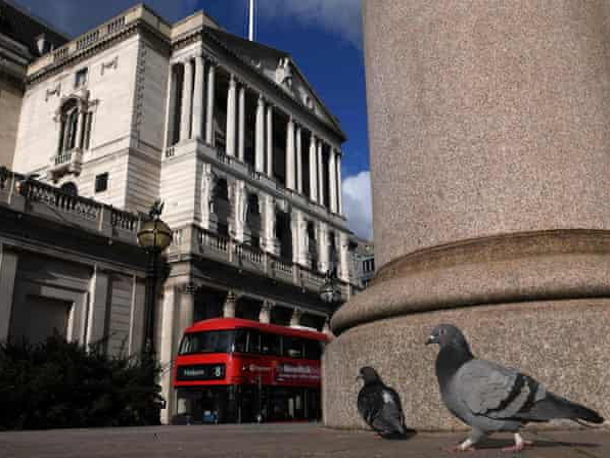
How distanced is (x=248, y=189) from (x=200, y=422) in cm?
2108

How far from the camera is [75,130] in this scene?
38548 millimetres

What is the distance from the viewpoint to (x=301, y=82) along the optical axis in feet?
168

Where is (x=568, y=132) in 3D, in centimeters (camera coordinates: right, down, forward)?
(244, -89, 535)

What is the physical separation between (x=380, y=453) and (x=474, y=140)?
3.24 metres

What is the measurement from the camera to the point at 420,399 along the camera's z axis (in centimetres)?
463

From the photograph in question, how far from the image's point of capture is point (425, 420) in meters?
4.57

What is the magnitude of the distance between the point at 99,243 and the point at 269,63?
26.7m

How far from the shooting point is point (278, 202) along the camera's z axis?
4265 centimetres

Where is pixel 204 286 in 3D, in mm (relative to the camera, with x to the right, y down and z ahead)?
(-5010, 2888, 28902)

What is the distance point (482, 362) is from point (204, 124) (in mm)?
36836

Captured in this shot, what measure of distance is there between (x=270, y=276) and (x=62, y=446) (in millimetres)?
28843

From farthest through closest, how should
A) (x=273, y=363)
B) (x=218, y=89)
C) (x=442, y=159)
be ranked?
(x=218, y=89) > (x=273, y=363) > (x=442, y=159)

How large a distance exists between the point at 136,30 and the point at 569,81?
116ft

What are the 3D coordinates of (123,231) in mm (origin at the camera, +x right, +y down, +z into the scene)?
(-8272, 116, 26274)

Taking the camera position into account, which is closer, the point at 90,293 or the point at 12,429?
the point at 12,429

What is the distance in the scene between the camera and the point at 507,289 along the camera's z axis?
459 cm

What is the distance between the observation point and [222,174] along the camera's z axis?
123ft

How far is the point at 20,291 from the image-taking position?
21.9 meters

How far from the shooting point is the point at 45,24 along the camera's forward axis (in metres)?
48.7

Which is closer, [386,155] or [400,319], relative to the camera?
[400,319]

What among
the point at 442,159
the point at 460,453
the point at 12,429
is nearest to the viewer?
the point at 460,453

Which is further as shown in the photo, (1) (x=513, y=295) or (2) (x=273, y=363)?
(2) (x=273, y=363)
